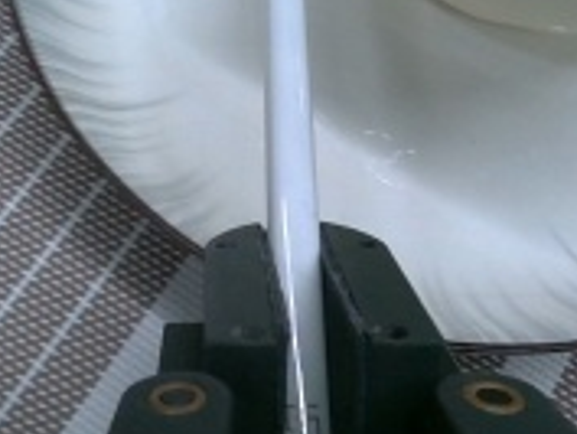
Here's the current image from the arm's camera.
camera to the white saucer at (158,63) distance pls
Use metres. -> 0.151 m.
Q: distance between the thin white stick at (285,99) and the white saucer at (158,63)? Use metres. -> 0.044 m.
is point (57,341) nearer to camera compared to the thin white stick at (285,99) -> No.
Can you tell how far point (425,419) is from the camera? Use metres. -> 0.075 m.
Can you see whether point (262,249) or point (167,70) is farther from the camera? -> Point (167,70).
